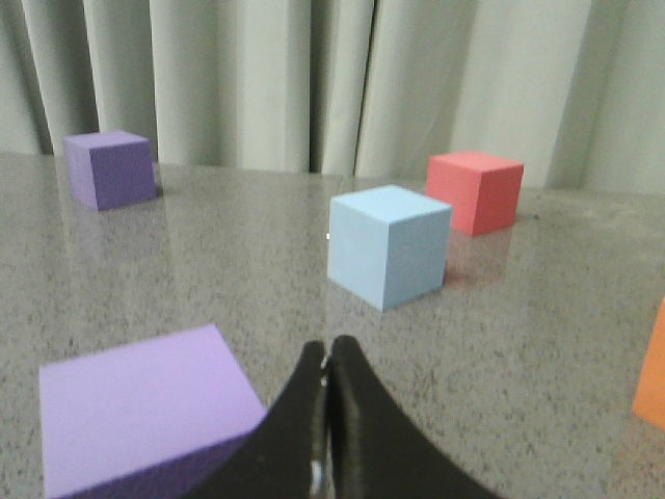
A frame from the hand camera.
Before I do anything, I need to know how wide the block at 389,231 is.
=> ~3.2 inches
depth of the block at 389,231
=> ~12.5 inches
